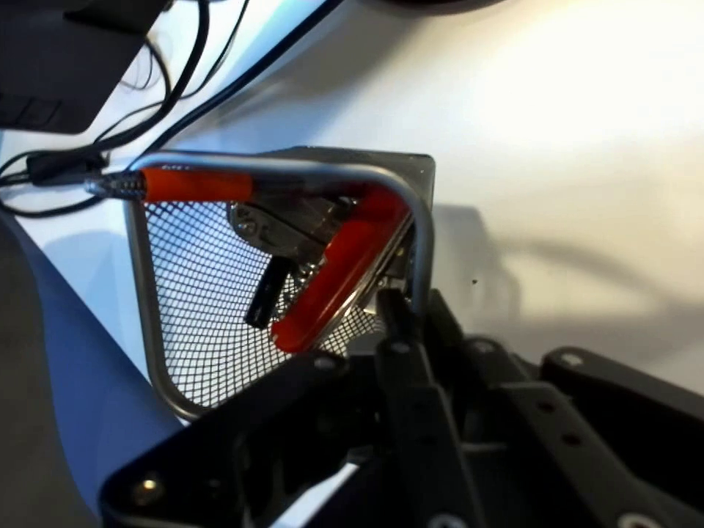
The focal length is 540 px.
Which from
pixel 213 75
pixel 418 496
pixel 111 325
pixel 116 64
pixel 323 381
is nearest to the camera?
pixel 418 496

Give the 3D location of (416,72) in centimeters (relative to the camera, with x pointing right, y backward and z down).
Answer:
(4.1, -35.6, -12.5)

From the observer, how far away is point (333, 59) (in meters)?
0.38

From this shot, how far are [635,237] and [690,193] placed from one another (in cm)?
3.4

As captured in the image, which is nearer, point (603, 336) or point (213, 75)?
point (603, 336)

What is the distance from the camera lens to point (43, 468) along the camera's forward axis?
294mm

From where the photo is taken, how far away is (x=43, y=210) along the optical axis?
51.2 cm

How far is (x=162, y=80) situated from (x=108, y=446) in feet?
0.98

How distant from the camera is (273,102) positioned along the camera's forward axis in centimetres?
39.8

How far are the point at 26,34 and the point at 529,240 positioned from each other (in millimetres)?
291

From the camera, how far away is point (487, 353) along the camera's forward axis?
127 mm

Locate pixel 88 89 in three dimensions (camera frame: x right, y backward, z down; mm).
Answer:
(-150, -297, -100)

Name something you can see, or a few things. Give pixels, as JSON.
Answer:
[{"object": "orange-gripped pen", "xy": [197, 185]}, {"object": "pen basket", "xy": [206, 293]}]

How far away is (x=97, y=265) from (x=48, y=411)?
0.707ft

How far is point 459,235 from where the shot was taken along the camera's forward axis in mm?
358

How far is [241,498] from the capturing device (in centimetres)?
8.5

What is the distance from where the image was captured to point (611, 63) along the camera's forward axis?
1.033 feet

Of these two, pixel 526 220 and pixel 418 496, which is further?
pixel 526 220
